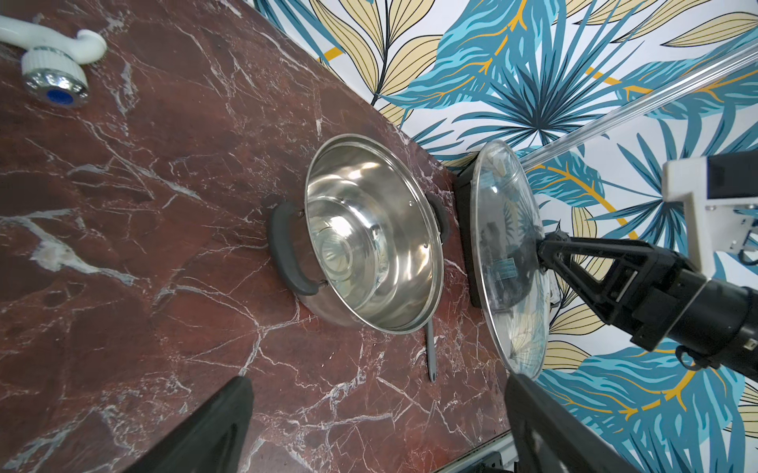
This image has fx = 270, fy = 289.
With the gripper as reference, the white tap fitting @ (77, 50) sits to the left.
Measured sideways from the fingers, the position of the lid @ (506, 224) is 152 mm to the right.
Measured from the fingertips, the stainless-steel pot @ (356, 247) is 377 mm away.
